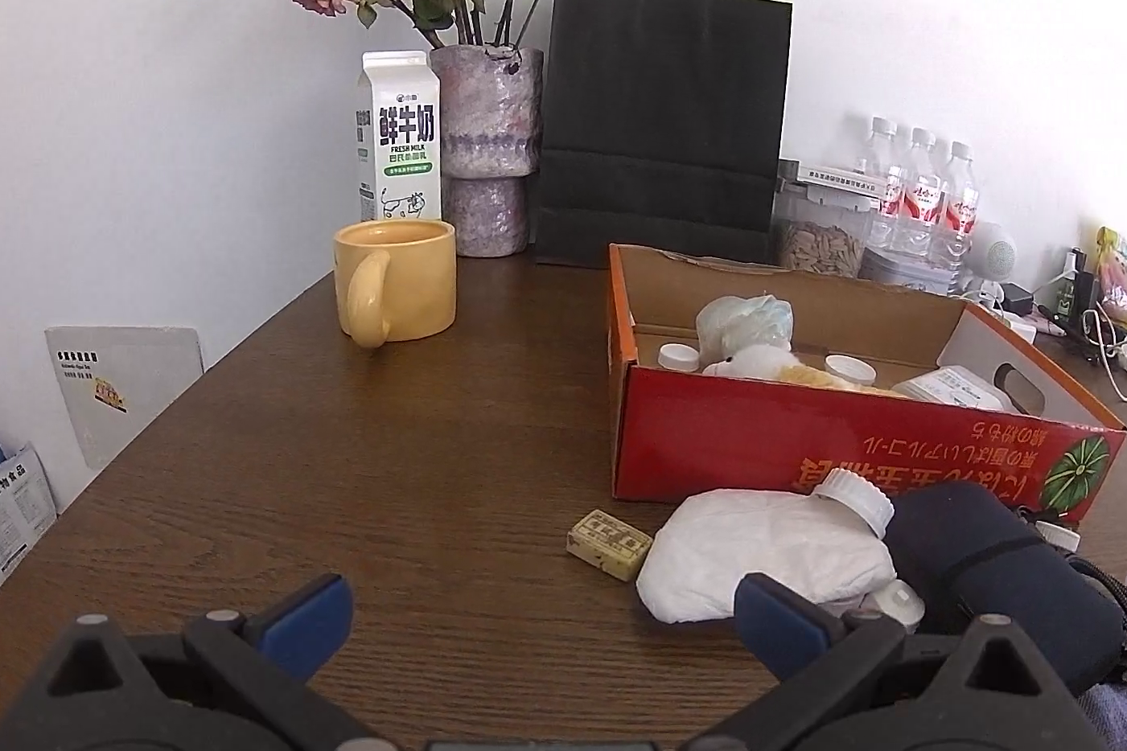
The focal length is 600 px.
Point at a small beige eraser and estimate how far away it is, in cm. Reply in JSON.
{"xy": [598, 538], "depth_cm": 24.8}
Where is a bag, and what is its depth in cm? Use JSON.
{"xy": [666, 84], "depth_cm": 54.6}
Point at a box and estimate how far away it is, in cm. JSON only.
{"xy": [688, 432], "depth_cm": 26.3}
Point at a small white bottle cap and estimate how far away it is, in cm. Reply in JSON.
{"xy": [858, 494], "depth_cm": 24.0}
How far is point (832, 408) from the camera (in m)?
0.249
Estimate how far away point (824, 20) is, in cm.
56.2
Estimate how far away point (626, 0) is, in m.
0.510
